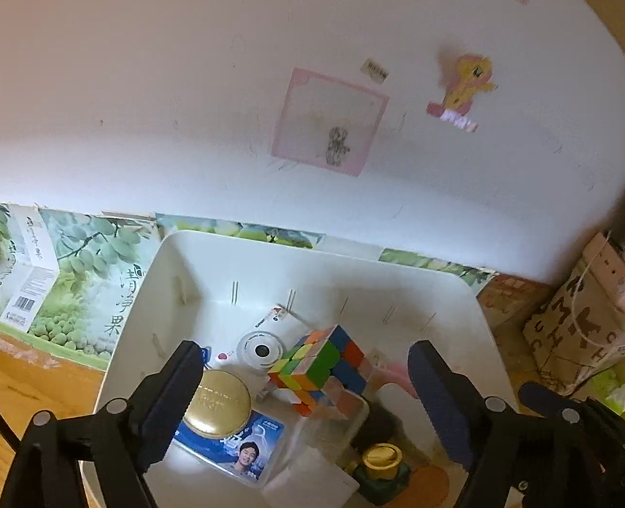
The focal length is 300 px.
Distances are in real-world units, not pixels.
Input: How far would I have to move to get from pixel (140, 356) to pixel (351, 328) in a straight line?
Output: approx. 21.8 cm
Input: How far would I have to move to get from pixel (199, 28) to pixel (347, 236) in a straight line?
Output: approx. 21.2 cm
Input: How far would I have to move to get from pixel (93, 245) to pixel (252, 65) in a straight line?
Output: approx. 23.8 cm
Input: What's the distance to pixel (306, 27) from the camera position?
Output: approx. 15.3 cm
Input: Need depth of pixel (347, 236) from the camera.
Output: approx. 26.6 cm
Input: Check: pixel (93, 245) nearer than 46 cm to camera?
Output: yes
